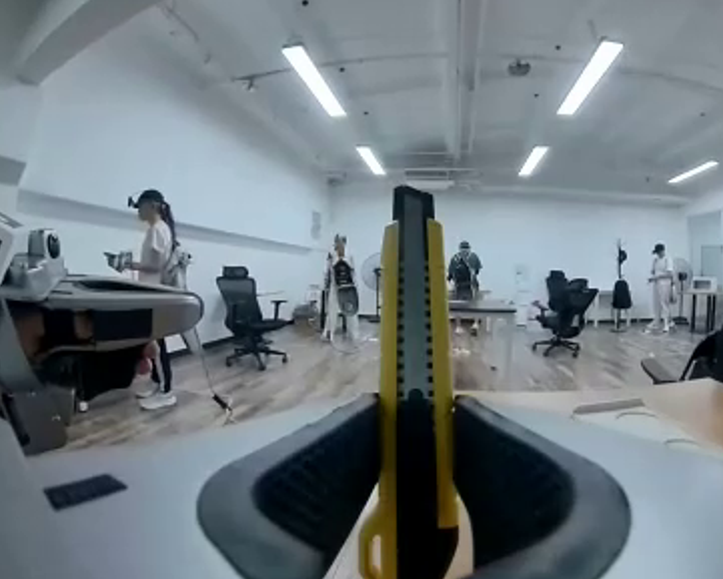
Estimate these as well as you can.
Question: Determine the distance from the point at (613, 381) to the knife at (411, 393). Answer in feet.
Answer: approximately 11.4 ft

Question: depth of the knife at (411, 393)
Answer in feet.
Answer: approximately 0.4 ft

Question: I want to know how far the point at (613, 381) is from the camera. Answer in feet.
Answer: approximately 7.8 ft

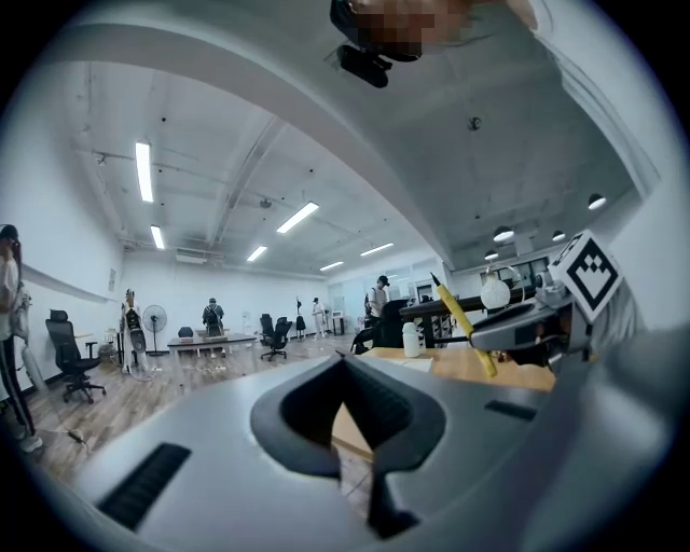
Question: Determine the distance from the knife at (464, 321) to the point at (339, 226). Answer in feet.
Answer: approximately 16.2 ft

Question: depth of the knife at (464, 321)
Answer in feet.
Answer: approximately 0.6 ft

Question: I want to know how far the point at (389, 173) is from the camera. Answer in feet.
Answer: approximately 4.4 ft

